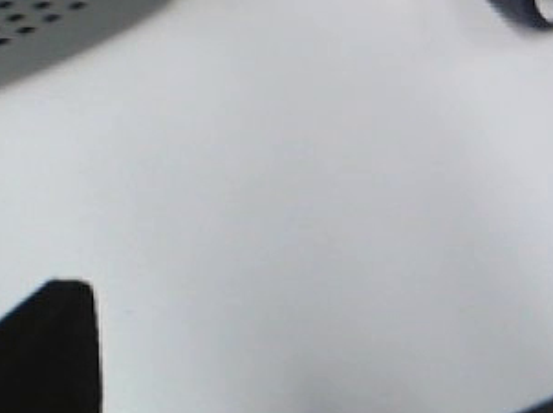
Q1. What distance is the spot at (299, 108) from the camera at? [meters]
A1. about 0.363 m

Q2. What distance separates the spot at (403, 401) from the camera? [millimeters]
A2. about 330 mm

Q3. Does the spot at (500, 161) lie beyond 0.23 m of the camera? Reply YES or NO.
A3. YES

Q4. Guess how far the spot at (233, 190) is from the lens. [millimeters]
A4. about 357 mm

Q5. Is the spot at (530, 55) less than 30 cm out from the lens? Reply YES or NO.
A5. NO

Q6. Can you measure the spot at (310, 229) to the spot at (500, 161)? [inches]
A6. about 3.1 in

